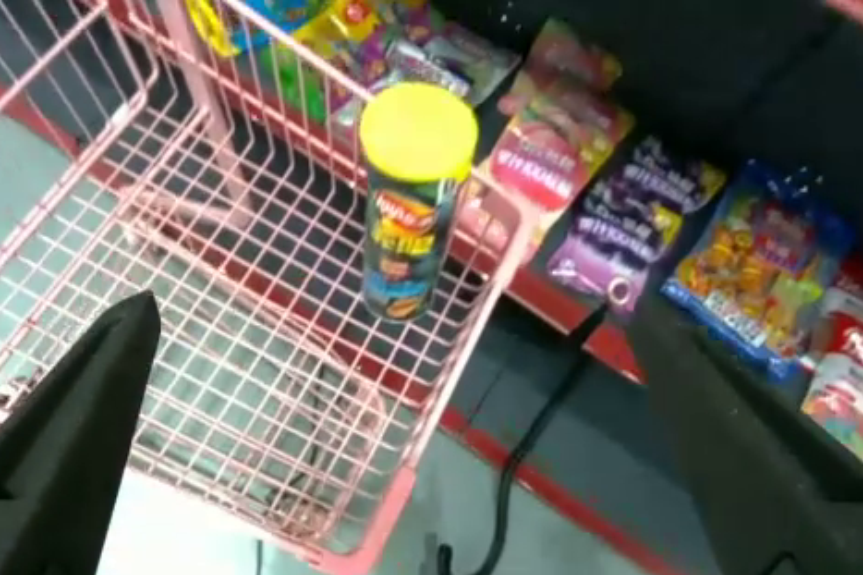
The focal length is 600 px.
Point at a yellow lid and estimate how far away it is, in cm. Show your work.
Location: (420, 130)
Opposite edges: (359, 132), (477, 132)
Size in the image = 477 - 359 = 118 px
Physical size ~ 7.0 cm
Depth = focal length * physical size / size in the image = 600 * 7.0 / 118 = 35.6 cm
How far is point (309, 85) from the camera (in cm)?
69.3
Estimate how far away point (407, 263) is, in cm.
43.7
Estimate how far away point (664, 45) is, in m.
0.684
